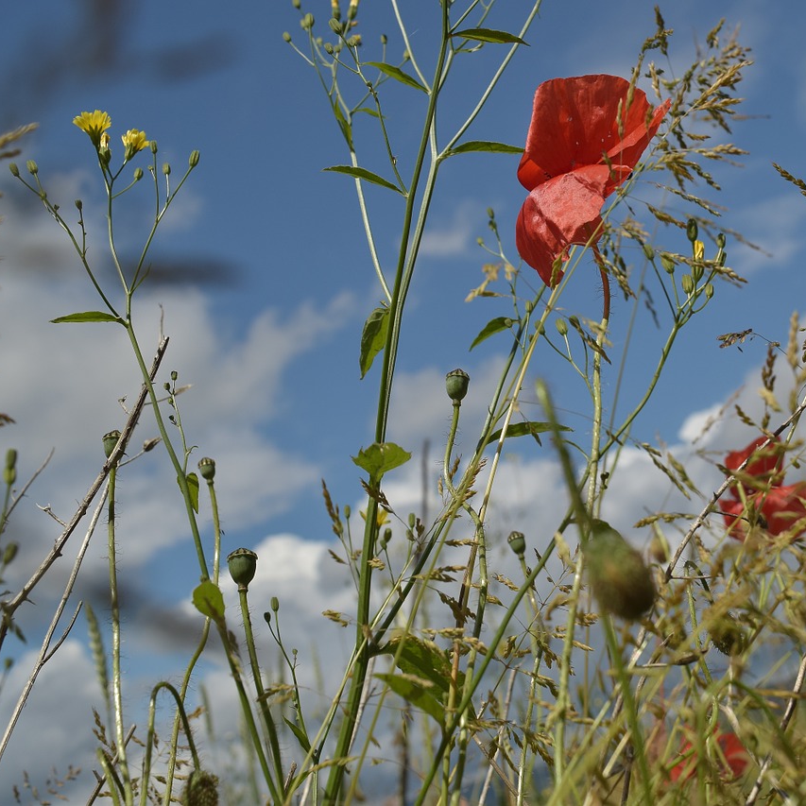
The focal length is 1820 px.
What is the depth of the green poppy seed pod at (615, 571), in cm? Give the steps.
Edges: (591, 520), (647, 615)
Actual span ≈ 3.1 cm
Span in pixels = √((647 − 591)² + (615 − 520)²) = 110 px
Distance from the camera = focal length × actual span / span in pixels = 1820 × 3.1 / 110 = 51.3 cm
